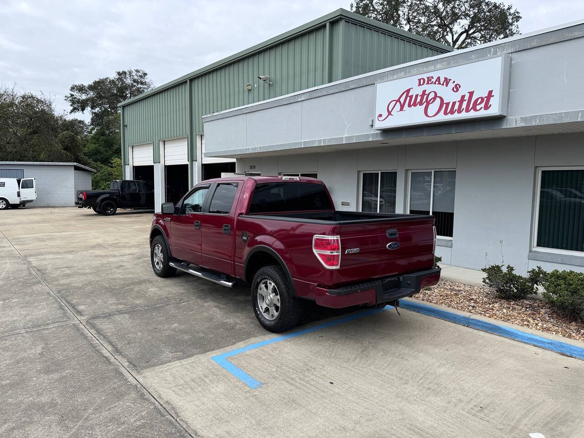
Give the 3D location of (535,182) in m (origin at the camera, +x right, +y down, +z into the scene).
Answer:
(4.39, -0.65, 7.59)

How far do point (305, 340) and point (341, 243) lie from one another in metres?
1.43

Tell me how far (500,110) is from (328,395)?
5130 millimetres

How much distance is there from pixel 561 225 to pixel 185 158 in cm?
1742

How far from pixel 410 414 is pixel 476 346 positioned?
1.87 meters

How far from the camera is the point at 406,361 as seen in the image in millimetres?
4438

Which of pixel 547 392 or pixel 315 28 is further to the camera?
pixel 315 28

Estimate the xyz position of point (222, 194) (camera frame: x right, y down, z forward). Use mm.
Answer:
(-1065, -373, 6449)

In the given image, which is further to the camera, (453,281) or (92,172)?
(92,172)

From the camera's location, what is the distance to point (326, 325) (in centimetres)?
557

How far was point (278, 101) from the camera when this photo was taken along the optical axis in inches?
460

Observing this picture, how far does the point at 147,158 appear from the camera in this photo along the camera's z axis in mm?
25781

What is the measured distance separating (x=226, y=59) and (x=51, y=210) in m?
18.5

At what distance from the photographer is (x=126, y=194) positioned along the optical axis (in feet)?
78.2

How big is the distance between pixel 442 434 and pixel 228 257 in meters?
3.68

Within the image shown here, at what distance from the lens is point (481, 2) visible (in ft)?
104

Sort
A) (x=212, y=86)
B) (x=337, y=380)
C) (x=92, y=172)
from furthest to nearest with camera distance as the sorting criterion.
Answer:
(x=92, y=172) → (x=212, y=86) → (x=337, y=380)

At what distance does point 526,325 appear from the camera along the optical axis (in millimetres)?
5359

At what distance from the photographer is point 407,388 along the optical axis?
12.6ft

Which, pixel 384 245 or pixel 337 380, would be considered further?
pixel 384 245

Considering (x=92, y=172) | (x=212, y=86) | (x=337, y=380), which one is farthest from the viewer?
(x=92, y=172)

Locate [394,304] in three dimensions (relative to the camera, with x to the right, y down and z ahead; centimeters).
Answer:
(132, 110, 543)

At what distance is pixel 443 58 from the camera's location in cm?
743
